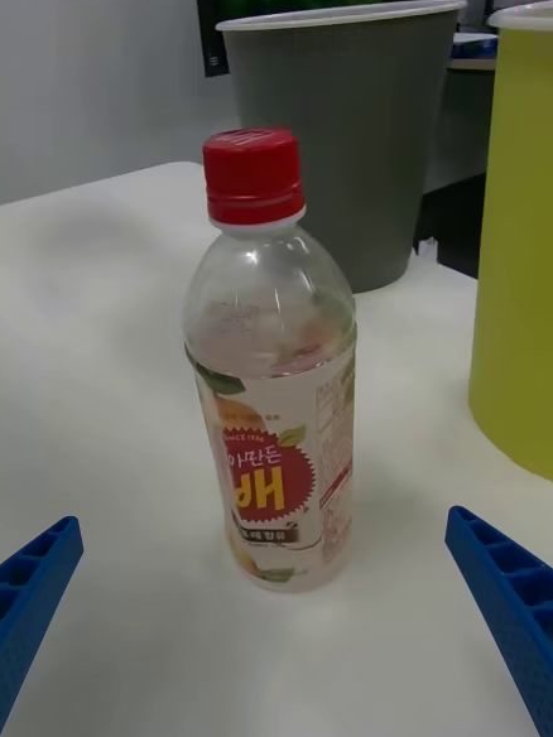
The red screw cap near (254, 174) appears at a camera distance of 0.148 m.
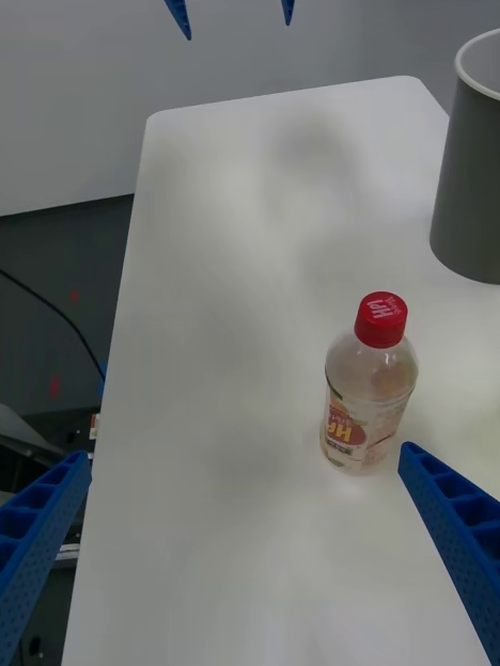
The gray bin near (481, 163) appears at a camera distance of 0.441 m.
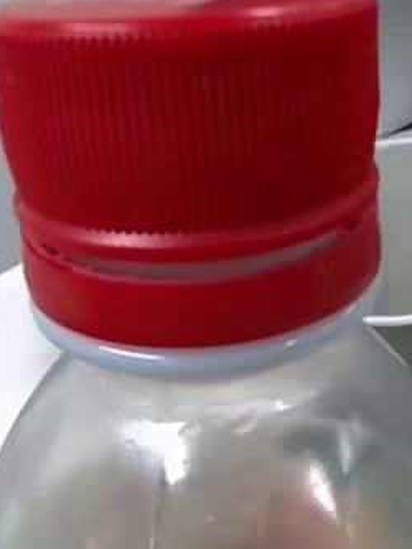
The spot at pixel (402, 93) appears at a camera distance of 2.360 m.
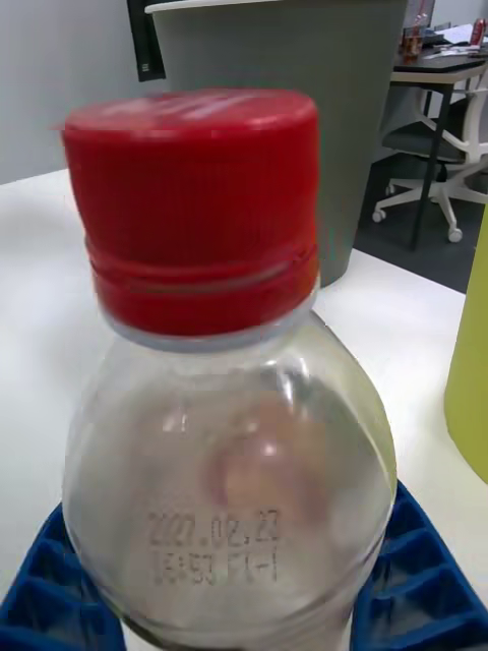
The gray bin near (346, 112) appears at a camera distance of 0.289 m.
